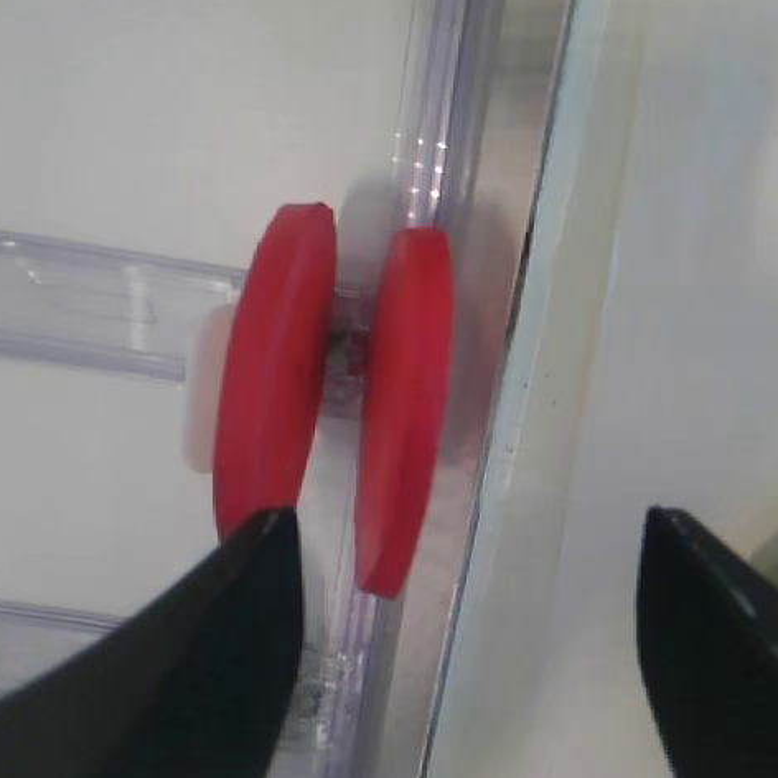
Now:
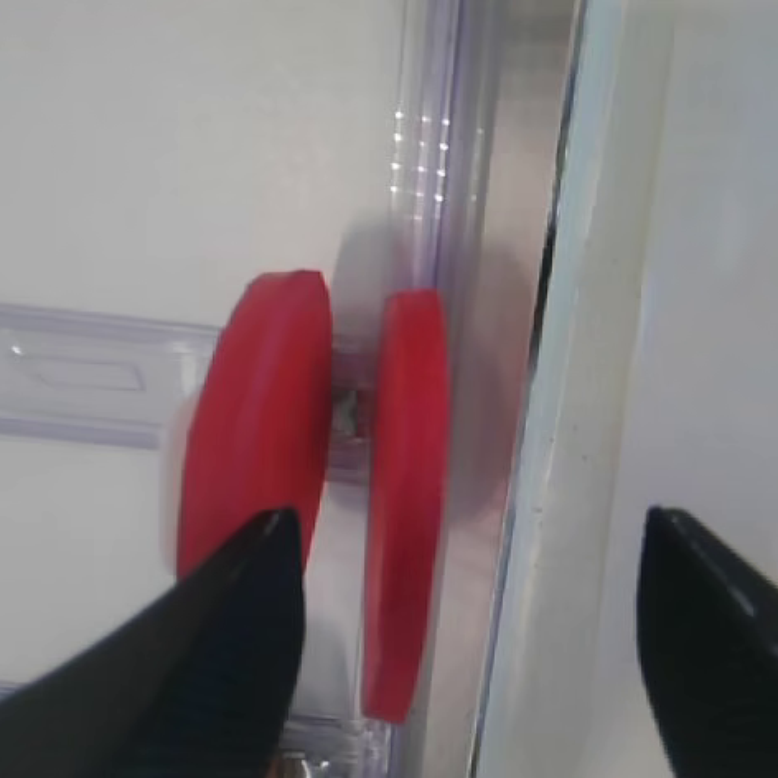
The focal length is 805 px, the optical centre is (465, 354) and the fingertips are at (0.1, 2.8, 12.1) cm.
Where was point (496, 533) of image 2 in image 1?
[474, 468]
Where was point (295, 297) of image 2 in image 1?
[315, 229]
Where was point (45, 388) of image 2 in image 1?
[58, 315]
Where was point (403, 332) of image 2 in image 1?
[409, 267]
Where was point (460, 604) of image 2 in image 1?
[437, 534]
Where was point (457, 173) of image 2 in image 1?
[455, 140]
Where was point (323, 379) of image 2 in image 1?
[327, 317]
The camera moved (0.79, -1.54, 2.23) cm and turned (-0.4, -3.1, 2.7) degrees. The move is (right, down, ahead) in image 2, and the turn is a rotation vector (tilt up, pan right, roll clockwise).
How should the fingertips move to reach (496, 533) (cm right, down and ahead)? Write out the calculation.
In image 1: (474, 468)
Lens distortion: small
With the camera's turn undone = (474, 468) rotated by (0.4, 3.1, -2.7) degrees = (523, 461)
Disparity in y = 461 − 533 = -72 px
Pixels from centre = 461 − 354 = 107 px
Depth = (focal length × move down − pixels from centre × move ahead) ÷ disparity = (805 × (-1.54) − 107 × 2.23) ÷ (-72) = (-1239.7 − 238.61) ÷ (-72) = -1478.31 ÷ (-72) = 20.5 cm
Right of the camera = (x − centre x) × depth ÷ focal length = (496 − 465) × 20.5 ÷ 805 = 0.8 cm
Down from the camera = (y − centre y) × depth ÷ focal length = (533 − 354) × 20.5 ÷ 805 = 4.6 cm
From the fingertips = (right, down, depth) − fingertips = (0.8, 4.6, 20.5) − (0.1, 2.8, 12.1) = (0.7, 1.8, 8.4) cm
Would closing now pinch that exact spot? no
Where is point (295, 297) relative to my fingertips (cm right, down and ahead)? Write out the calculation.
In image 1: (315, 229)
Lens distortion: small
With the camera's turn undone = (315, 229) rotated by (0.4, 3.1, -2.7) degrees = (354, 230)
Disparity in y = 230 − 297 = -67 px
Pixels from centre = 230 − 354 = -124 px
Depth = (focal length × move down − pixels from centre × move ahead) ÷ disparity = (805 × (-1.54) − (-124) × 2.23) ÷ (-67) = (-1239.7 − (-276.52)) ÷ (-67) = -963.18 ÷ (-67) = 14.4 cm
Right of the camera = (x − centre x) × depth ÷ focal length = (295 − 465) × 14.4 ÷ 805 = -3.0 cm
Down from the camera = (y − centre y) × depth ÷ focal length = (297 − 354) × 14.4 ÷ 805 = -1.0 cm
From the fingertips = (right, down, depth) − fingertips = (-3.0, -1.0, 14.4) − (0.1, 2.8, 12.1) = (-3.1, -3.8, 2.3) cm
Would closing now pinch that exact spot? no
